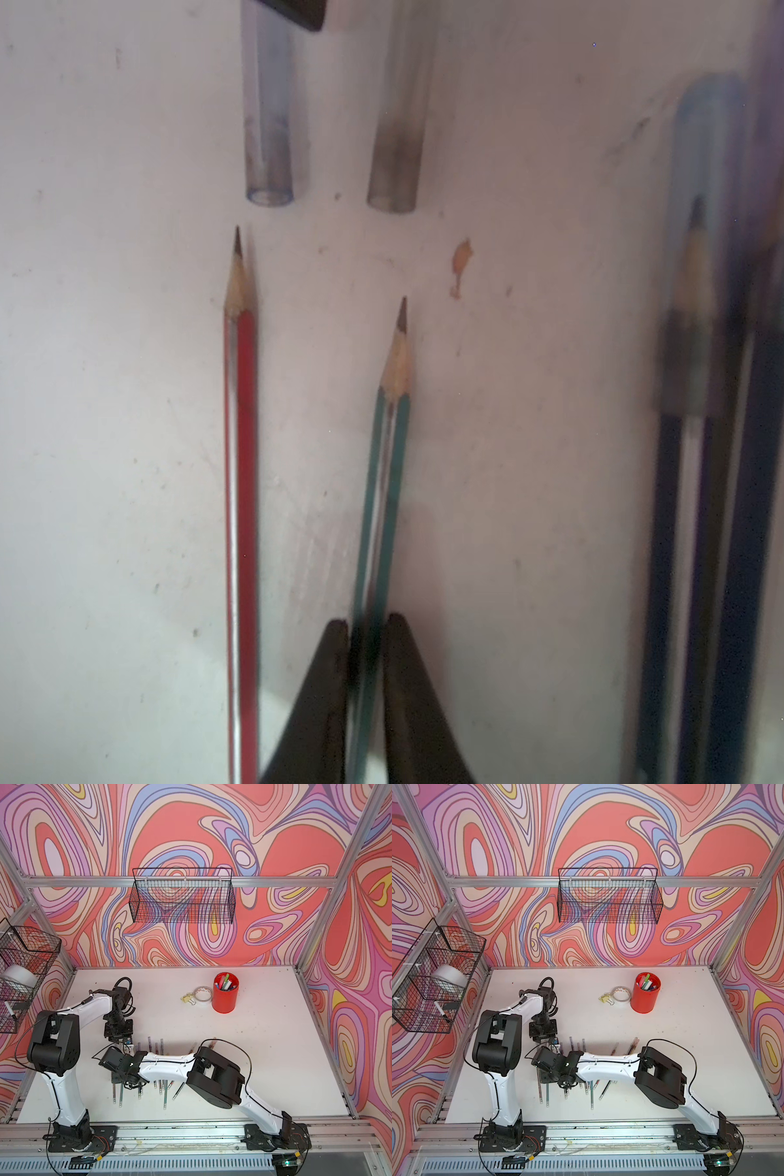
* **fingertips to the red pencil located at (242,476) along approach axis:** 26 mm
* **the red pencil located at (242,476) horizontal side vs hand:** left
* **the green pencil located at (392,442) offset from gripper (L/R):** right 4 mm
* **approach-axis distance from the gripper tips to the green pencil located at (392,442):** 18 mm
